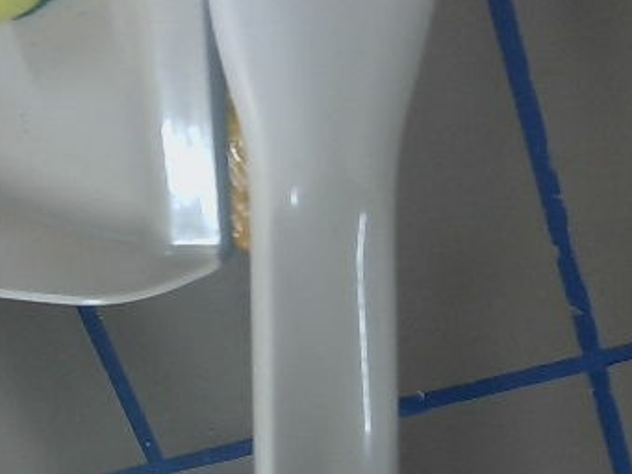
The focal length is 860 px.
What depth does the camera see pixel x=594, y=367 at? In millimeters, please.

It's 441mm away.

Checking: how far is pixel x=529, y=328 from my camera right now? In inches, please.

Roughly 17.2in.

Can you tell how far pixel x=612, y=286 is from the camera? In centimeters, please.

I'd estimate 42.4cm.

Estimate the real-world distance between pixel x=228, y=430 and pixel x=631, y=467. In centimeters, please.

Around 21.3cm.

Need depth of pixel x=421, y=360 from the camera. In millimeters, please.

That's 446mm.

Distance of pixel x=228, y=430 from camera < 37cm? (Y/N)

N

